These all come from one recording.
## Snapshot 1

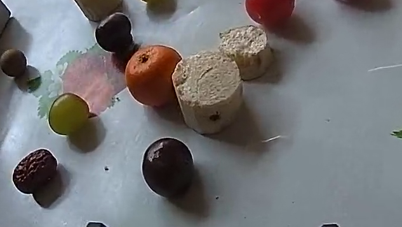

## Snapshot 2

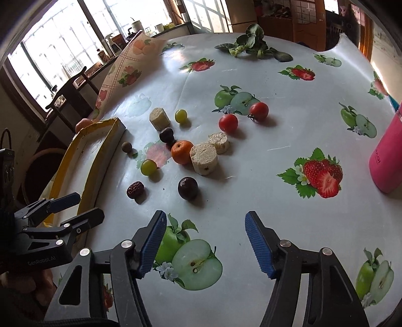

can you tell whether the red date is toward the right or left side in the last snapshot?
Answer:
left
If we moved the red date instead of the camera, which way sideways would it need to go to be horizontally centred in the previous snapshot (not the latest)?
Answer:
right
